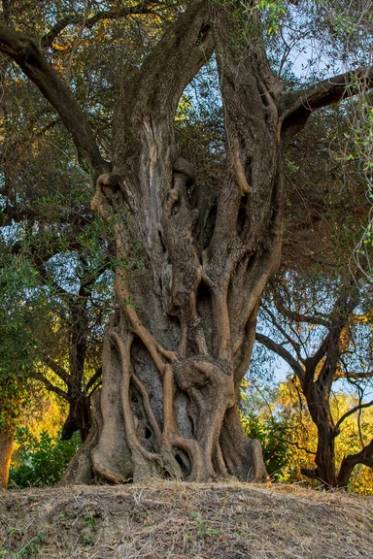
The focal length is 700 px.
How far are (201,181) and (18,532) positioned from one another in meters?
7.26

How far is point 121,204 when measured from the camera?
30.3ft

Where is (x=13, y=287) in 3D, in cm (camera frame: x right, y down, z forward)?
(-192, 9, 779)

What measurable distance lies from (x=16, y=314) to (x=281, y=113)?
4.36 meters

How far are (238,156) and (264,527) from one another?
4928 mm

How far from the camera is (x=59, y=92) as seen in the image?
381 inches

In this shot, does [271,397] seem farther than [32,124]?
Yes

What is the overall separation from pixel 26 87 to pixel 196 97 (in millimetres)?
2891

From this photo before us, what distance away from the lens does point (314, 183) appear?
11429mm

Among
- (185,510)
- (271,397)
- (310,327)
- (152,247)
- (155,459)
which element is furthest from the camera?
(271,397)

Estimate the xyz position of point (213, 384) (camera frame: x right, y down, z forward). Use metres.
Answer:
(0.30, 1.18, 7.91)

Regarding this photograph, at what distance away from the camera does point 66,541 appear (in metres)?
5.63

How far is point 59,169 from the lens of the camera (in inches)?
391

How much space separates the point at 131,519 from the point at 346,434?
14.4 metres

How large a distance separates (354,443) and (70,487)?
12.9 metres

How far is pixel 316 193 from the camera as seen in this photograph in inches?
454

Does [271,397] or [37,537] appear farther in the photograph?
[271,397]

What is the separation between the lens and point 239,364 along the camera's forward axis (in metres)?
8.77

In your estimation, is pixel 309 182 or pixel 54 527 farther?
pixel 309 182

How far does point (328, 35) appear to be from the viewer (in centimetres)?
740

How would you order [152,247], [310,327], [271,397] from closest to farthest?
1. [152,247]
2. [310,327]
3. [271,397]

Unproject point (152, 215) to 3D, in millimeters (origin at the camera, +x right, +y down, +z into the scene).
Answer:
(-435, -826, 9142)

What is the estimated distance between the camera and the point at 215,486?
20.5ft
